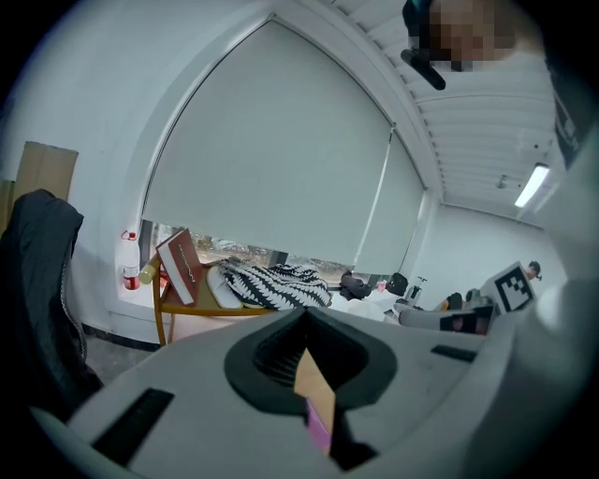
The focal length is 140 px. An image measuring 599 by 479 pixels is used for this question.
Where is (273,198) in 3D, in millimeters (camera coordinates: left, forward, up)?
(181, 864, 255)

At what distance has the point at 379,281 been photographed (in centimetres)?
210.1

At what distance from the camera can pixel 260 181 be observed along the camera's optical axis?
79.3cm

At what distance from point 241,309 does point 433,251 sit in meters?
3.998

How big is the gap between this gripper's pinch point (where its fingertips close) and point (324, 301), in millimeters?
490

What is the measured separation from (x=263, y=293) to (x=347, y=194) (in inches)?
42.60

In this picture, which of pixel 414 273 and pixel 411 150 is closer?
pixel 411 150

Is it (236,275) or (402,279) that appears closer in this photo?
(236,275)

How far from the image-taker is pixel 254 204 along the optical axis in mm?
811

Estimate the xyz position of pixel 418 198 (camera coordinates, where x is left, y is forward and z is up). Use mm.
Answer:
(-2229, 2195, 770)

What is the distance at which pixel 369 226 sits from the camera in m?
1.466

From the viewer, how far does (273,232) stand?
0.923 m

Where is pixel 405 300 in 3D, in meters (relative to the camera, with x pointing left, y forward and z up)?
(-2.110, 2.365, -1.268)

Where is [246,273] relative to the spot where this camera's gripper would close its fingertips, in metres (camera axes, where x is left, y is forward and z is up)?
(0.204, 0.359, -0.069)

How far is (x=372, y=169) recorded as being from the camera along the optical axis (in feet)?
4.191

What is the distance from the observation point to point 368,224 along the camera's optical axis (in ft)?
4.738

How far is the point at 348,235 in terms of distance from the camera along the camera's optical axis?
131.6 cm

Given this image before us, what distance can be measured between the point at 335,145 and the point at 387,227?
128.2 centimetres

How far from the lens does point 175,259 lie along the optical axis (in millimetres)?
274

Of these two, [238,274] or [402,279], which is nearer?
[238,274]

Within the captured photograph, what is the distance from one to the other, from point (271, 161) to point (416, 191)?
256.6 cm

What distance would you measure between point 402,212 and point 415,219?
0.745 metres

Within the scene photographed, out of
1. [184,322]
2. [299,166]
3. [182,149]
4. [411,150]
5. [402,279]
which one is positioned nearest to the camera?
[184,322]

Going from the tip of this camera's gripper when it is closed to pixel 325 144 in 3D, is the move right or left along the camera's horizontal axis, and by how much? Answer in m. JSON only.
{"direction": "right", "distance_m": 0.165}

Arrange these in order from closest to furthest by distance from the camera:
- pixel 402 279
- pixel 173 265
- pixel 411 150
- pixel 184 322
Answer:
pixel 173 265, pixel 184 322, pixel 411 150, pixel 402 279

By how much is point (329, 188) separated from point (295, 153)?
0.380 meters

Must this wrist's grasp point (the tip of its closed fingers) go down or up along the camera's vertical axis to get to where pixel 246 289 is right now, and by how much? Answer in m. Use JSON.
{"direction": "down", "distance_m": 0.110}
